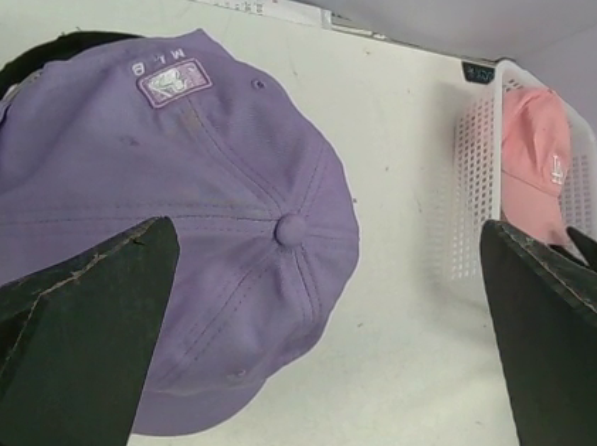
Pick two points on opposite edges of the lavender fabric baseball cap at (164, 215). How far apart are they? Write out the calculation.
Actual size ~ 17.9 cm
Opposite edges: (27, 80), (303, 353)
Apparent size = sqrt((303 - 27)**2 + (353 - 80)**2) = 388 px
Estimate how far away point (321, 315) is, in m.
0.26
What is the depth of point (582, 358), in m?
0.09
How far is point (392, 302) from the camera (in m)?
0.66
